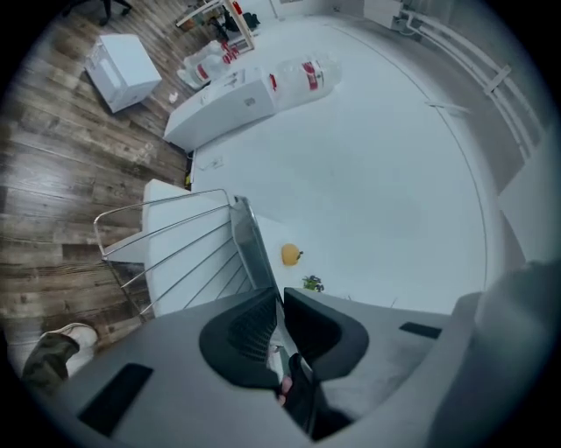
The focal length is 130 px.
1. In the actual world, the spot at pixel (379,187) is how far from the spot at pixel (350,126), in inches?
Around 16.2 in.
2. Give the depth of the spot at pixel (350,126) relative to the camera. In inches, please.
The depth is 24.6 in.
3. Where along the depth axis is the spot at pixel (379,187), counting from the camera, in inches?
The depth is 22.4 in.
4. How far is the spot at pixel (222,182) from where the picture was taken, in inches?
I'd estimate 32.5 in.
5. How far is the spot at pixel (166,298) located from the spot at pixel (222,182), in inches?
~33.4 in
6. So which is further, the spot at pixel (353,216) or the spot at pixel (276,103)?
the spot at pixel (276,103)
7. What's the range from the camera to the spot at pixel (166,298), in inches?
4.2 in, roughly.
